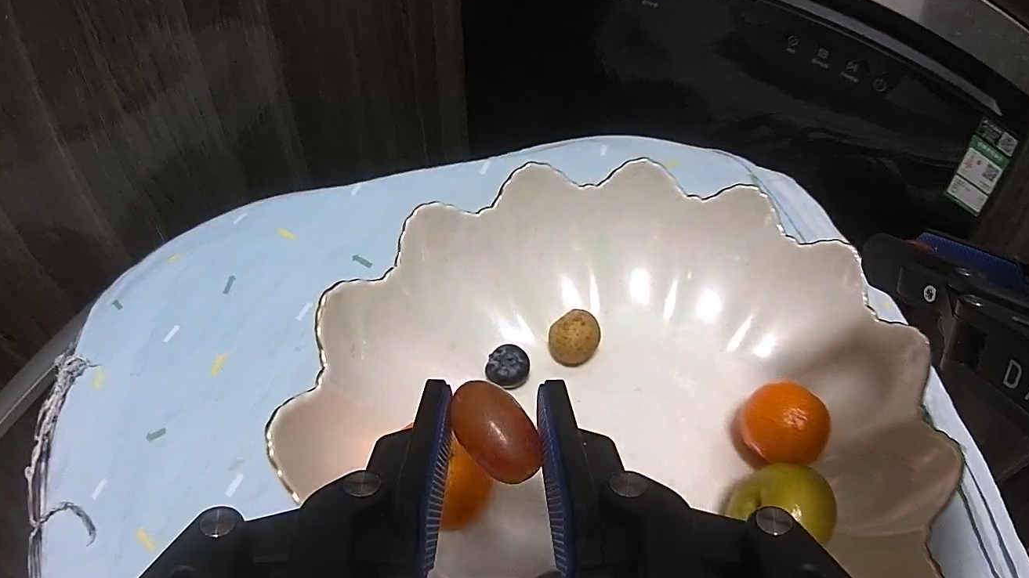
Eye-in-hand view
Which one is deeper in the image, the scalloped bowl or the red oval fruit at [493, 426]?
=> The scalloped bowl.
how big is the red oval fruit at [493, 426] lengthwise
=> Approx. 2.8 cm.
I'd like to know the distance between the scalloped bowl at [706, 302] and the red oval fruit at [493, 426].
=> Approx. 17.9 cm.
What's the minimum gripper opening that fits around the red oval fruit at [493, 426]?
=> Approx. 1.7 cm.
